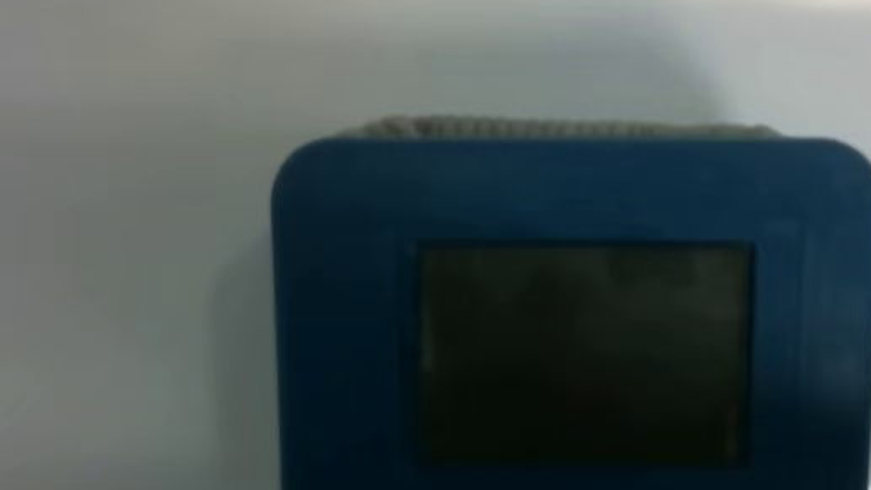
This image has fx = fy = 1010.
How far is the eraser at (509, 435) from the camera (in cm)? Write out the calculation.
Physical size ~ 5.7 cm
Edge pixels: (282, 435), (868, 435)
Size in pixels = 868 - 282 = 586 px
Distance = focal length * physical size / size in pixels = 1010 * 5.7 / 586 = 9.8 cm
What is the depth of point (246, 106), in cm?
15.5
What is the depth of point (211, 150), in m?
0.16
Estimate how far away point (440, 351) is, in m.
0.10
